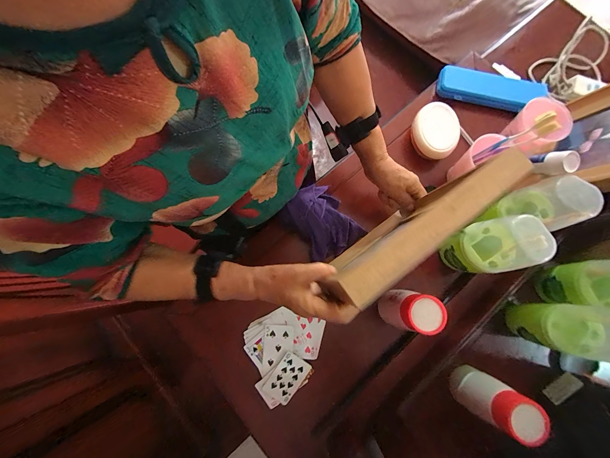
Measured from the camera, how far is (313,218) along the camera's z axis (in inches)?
20.82

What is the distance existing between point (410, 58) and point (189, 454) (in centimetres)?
200.9

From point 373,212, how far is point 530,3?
1067mm

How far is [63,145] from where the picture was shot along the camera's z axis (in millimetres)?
182

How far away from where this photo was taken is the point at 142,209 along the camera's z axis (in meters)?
0.275

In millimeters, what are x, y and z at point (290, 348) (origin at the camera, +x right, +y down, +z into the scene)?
(-28, 228, 503)

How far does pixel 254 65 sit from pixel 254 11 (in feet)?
0.120

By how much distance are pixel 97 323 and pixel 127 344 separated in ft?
0.338

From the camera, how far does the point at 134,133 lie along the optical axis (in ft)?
0.665

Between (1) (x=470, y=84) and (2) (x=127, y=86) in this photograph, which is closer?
(2) (x=127, y=86)

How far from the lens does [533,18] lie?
887 mm

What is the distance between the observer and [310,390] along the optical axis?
50.3 centimetres

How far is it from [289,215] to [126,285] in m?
0.294

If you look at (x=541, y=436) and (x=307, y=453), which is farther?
(x=307, y=453)

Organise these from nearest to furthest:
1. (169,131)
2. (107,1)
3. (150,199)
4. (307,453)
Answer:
1. (107,1)
2. (169,131)
3. (150,199)
4. (307,453)

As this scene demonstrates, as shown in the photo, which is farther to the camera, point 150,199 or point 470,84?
point 470,84

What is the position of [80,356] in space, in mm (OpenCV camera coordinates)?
(-552, 313, 643)

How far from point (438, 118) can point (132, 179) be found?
23.26 inches

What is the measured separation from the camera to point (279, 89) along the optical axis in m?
0.266

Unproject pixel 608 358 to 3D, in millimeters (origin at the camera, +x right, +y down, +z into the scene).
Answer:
(446, 191, 391)

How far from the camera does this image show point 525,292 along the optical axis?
1.784 ft

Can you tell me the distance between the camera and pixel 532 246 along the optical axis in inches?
15.51

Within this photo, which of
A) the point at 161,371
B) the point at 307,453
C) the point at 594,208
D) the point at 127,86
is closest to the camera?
the point at 127,86
